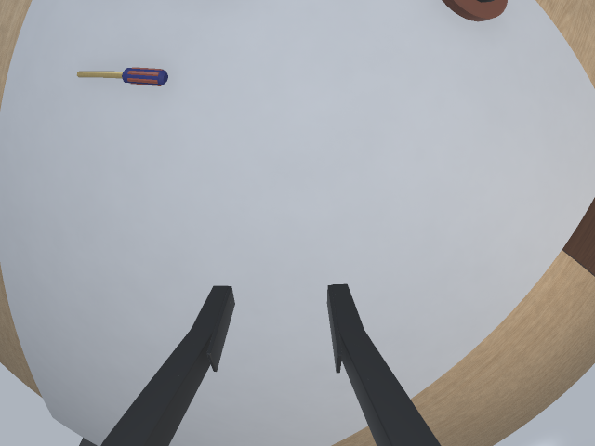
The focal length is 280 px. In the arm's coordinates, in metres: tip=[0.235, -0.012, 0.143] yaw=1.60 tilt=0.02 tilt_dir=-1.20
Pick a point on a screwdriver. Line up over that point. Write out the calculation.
Screwdriver: pixel (132, 75)
Going straight down, the gripper lands at: (293, 186)
Error right in the picture ≈ -0.154 m
Error up in the picture ≈ 0.129 m
Picture right, in the arm's axes = (cos(yaw), sin(yaw)) = (cos(1.60), sin(1.60)) = (-0.029, 1.000)
Picture up, in the arm's axes = (-sin(yaw), cos(yaw)) = (-1.000, -0.029)
Move = error right × picture right + error up × picture up = -0.154 × (-0.029, 1.000) + 0.129 × (-1.000, -0.029) = (-0.125, -0.158) m
Target = tip + move = (0.235, -0.012) + (-0.125, -0.158) = (0.110, -0.170) m
Distance to move = √((-0.125)² + (-0.158)²) = 0.201 m
Lined up to begin with (within 0.02 m)? 0.201 ≥ 0.02, so no
